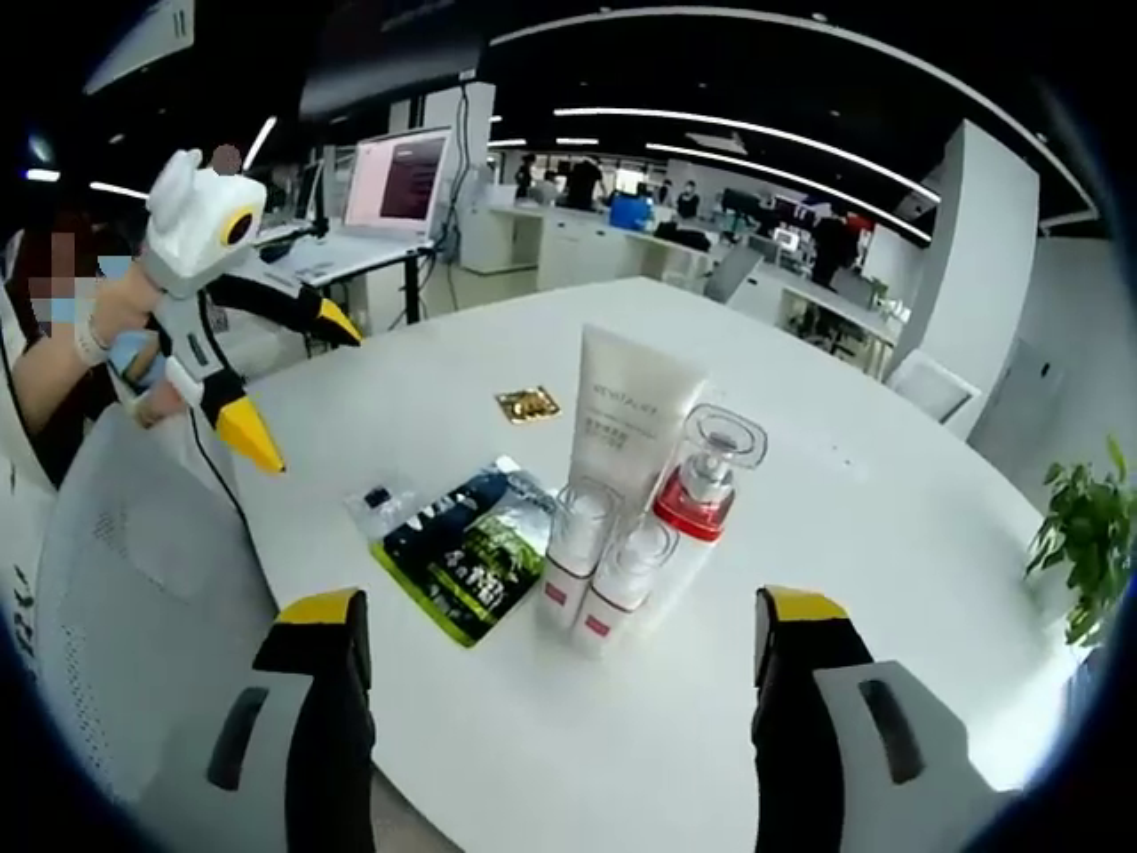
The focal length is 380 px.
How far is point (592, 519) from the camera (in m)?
0.166
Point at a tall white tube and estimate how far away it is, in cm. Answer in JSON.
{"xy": [622, 422], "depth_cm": 17.6}
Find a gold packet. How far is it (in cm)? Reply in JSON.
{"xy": [524, 407], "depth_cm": 44.9}
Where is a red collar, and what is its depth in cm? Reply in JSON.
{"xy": [695, 502], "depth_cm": 16.3}
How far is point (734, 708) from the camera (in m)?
0.183
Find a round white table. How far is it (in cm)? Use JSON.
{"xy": [855, 532], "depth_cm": 32.5}
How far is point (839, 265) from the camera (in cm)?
265.3
